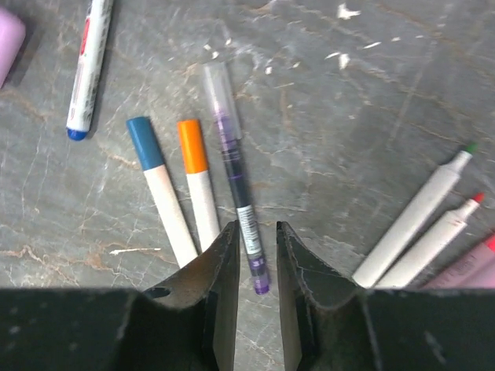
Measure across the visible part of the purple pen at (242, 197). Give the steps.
True size ~ 14.1 cm
Edges: (212, 63), (264, 293)
Apparent size = sqrt((264 - 212)**2 + (293 - 63)**2) = 236 px
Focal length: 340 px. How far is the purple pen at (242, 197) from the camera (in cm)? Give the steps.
Depth = focal length * true size / apparent size = 340 * 14.1 / 236 = 20.3 cm
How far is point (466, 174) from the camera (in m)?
0.200
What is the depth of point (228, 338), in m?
0.089
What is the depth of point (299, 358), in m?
0.063
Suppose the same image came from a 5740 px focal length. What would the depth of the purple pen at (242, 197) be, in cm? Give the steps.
Depth = focal length * true size / apparent size = 5740 * 14.1 / 236 = 342.9 cm
